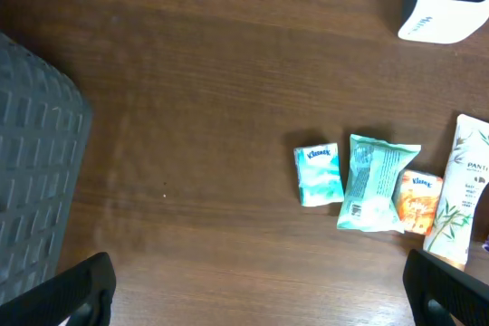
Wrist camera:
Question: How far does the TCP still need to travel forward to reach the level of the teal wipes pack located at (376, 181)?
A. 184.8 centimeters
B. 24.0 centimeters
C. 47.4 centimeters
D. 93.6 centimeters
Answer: B. 24.0 centimeters

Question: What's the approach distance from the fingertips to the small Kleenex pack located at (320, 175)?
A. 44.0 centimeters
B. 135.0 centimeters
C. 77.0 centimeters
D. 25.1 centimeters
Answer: D. 25.1 centimeters

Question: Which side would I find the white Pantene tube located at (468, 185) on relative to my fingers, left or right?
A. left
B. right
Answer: B. right

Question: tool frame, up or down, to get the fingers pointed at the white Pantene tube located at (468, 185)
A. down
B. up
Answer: A. down

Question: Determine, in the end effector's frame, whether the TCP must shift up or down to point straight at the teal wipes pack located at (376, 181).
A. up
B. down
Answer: B. down

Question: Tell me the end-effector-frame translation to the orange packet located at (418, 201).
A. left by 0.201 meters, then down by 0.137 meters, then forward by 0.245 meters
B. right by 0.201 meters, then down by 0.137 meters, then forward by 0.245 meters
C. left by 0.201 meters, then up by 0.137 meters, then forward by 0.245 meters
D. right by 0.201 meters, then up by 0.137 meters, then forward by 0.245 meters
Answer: B. right by 0.201 meters, then down by 0.137 meters, then forward by 0.245 meters

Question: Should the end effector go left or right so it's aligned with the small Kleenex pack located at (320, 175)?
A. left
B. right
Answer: B. right

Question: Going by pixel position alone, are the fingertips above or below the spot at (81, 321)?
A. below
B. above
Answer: B. above

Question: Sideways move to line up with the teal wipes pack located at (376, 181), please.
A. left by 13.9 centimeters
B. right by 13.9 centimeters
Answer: B. right by 13.9 centimeters

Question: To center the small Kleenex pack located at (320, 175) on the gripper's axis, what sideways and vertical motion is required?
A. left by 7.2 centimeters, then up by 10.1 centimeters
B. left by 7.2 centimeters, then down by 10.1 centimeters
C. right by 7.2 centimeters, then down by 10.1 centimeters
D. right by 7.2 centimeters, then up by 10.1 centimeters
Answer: C. right by 7.2 centimeters, then down by 10.1 centimeters

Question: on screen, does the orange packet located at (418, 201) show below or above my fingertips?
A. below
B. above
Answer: B. above

